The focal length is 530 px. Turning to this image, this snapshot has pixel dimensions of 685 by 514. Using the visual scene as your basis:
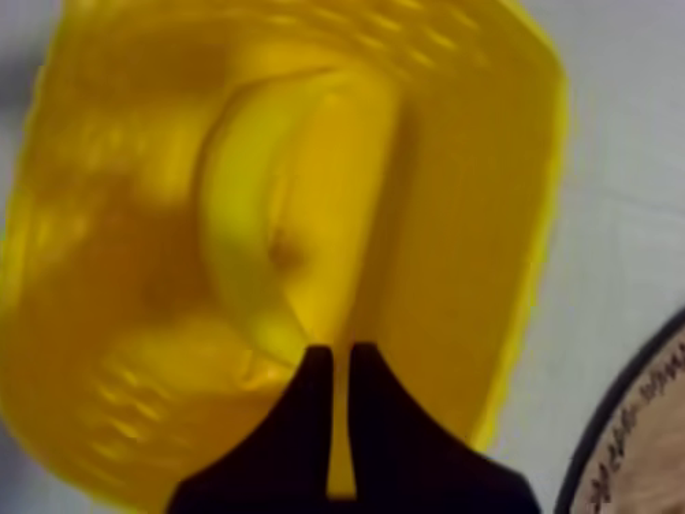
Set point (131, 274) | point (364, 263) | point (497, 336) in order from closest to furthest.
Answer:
point (497, 336)
point (131, 274)
point (364, 263)

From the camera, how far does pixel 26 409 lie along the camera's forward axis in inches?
6.64

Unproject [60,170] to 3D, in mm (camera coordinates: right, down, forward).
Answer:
(-112, -35, 188)

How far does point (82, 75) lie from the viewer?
183mm

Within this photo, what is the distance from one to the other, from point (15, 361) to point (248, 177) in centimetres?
14.7

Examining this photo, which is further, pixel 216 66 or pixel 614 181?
pixel 614 181

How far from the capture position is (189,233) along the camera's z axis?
0.884ft

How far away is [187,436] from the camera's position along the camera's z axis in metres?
0.23

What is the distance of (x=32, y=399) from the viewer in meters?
0.17

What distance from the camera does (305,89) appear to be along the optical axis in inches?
10.67

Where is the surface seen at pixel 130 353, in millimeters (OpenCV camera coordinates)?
(-106, 48, 246)

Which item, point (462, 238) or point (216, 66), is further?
point (216, 66)

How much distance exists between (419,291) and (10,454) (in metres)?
0.27

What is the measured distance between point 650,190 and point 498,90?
181 mm

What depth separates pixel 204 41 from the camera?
0.786ft

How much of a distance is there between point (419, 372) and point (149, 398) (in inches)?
5.14

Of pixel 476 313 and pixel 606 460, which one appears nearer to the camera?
pixel 476 313

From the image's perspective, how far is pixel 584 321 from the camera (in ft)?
1.02

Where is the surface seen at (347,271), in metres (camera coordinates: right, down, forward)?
(0.003, 0.008, 0.284)

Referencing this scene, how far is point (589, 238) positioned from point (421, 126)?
136 millimetres

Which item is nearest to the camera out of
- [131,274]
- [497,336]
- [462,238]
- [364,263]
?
[497,336]

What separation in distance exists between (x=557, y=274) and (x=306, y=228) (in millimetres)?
156

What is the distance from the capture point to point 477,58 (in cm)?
21.1
